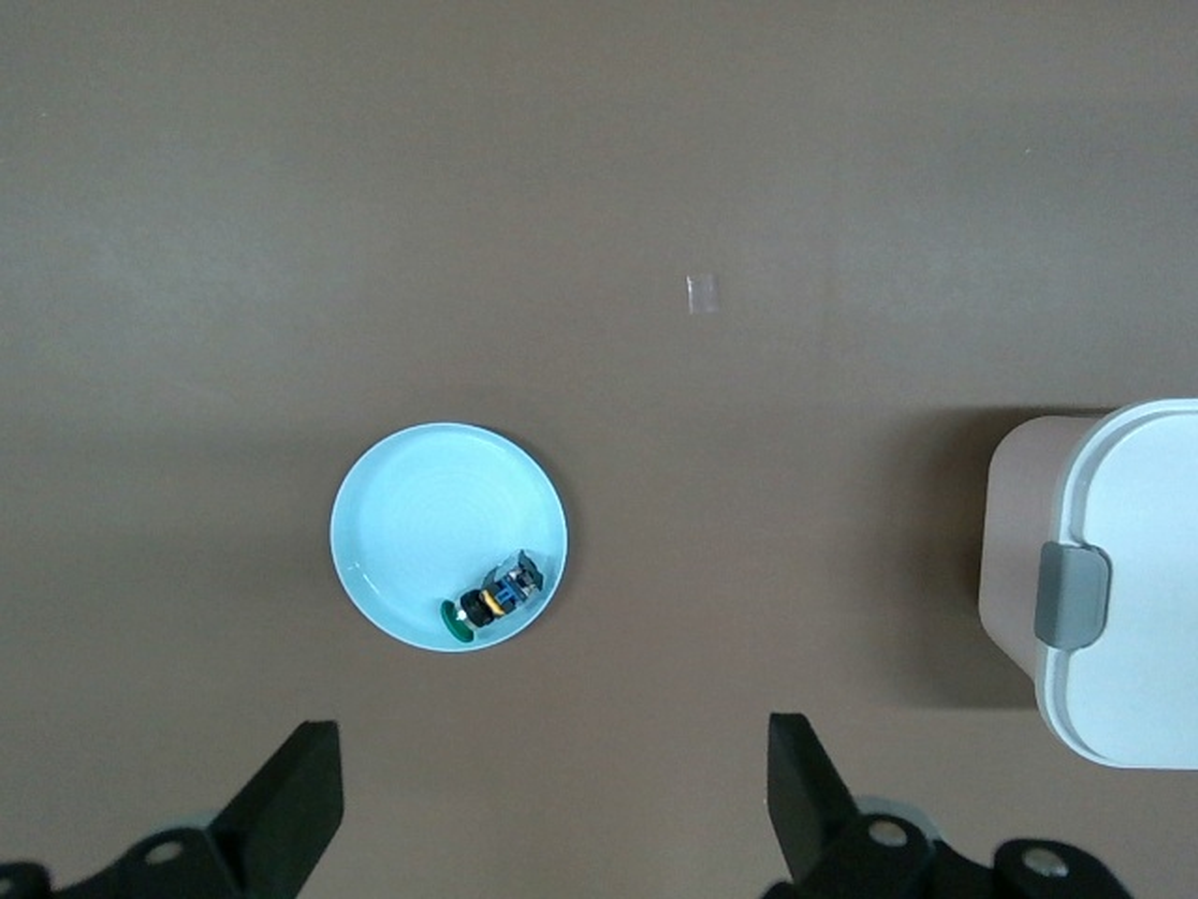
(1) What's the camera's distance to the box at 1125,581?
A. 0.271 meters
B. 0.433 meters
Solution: B
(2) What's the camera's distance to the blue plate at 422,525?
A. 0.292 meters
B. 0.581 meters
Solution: B
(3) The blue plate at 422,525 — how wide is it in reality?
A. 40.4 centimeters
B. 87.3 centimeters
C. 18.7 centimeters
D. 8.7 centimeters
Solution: C
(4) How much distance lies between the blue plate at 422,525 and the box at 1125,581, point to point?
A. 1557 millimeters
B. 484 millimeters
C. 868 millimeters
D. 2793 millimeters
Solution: B
